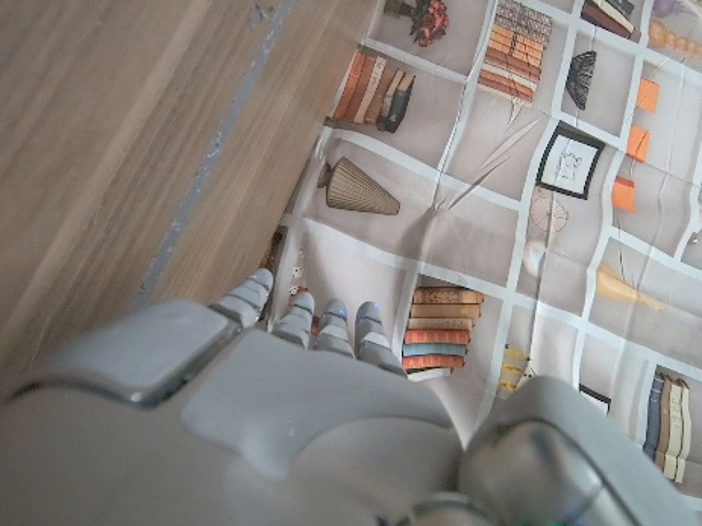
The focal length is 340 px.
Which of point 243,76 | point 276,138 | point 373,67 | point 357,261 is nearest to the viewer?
point 243,76

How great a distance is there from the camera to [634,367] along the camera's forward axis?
1.787ft

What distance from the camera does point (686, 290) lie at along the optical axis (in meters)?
0.564

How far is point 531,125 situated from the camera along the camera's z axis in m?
0.576

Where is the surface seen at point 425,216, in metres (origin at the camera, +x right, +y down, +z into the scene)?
(0.125, -0.071, 0.552)

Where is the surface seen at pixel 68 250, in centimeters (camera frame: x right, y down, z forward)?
(-12.9, -0.5, 16.4)

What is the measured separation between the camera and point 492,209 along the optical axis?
0.556 meters

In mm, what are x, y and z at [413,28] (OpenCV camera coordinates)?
(111, -378, 595)

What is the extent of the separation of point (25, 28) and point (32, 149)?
3.7 centimetres

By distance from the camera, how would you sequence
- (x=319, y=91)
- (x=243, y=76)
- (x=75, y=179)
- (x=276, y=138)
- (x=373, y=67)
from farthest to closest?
(x=373, y=67), (x=319, y=91), (x=276, y=138), (x=243, y=76), (x=75, y=179)

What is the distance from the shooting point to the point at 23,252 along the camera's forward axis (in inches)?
5.61

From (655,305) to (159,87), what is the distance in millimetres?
750

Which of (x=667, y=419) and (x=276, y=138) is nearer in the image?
(x=276, y=138)

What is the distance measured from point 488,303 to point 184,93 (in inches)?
18.28

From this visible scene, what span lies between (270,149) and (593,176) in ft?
1.842

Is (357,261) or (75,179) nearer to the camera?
(75,179)

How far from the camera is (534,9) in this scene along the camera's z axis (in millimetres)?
614

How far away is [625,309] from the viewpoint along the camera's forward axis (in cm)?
54.8

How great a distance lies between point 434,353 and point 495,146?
1.125ft

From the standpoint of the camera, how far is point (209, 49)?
206 millimetres

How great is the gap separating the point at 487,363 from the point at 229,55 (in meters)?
0.481

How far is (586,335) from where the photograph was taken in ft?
1.719

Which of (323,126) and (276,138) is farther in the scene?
(323,126)
